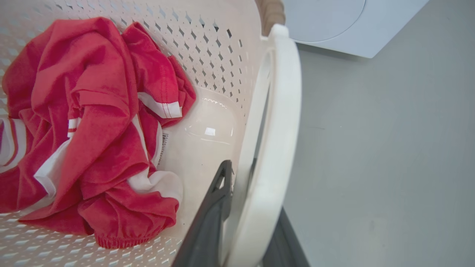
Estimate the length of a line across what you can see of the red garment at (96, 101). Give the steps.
True span ≈ 21.6 cm
Endpoints: (78, 234), (108, 20)
Span in the image = √((108 − 78)² + (234 − 20)²) = 216 px
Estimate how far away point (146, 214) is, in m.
0.175
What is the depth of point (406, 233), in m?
0.217
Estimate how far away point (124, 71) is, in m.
0.172
